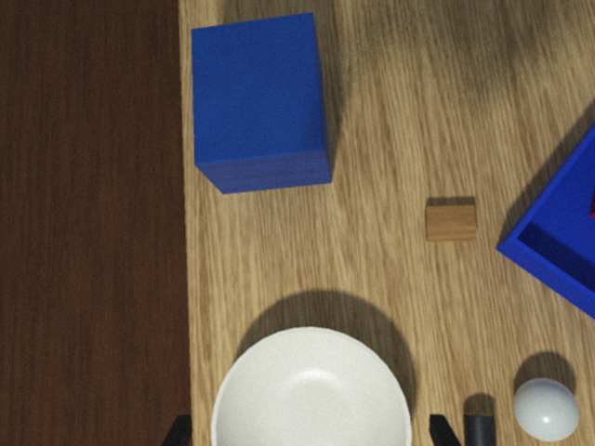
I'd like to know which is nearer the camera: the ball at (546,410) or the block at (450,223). The ball
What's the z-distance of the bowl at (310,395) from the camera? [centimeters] ~38.5 cm
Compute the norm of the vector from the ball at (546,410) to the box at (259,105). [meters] ~0.274 m
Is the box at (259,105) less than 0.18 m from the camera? No
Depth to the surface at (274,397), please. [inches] ~15.3 in
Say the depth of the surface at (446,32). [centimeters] ~44.0 cm
